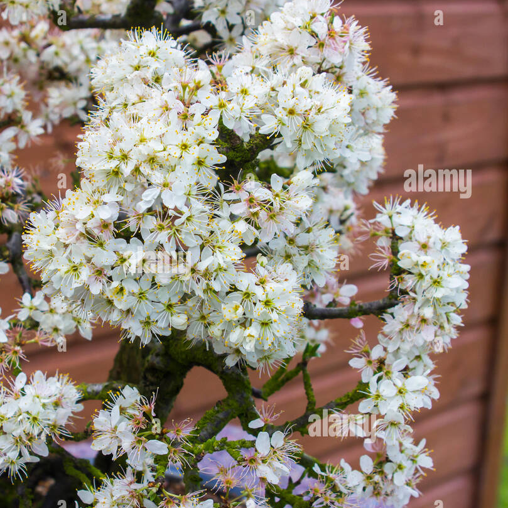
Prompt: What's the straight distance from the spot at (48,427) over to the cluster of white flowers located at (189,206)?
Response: It's about 0.116 m.

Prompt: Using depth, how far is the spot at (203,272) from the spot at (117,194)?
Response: Looks like 0.048 m.

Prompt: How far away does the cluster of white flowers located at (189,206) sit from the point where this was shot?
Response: About 0.360 m from the camera.

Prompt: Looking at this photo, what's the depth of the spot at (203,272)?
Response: Looks like 0.360 m.

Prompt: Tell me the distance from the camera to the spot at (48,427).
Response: Its depth is about 0.389 m.

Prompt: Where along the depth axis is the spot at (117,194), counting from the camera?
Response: Somewhere near 0.365 m.

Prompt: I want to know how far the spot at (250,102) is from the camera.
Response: 0.369 m or so.

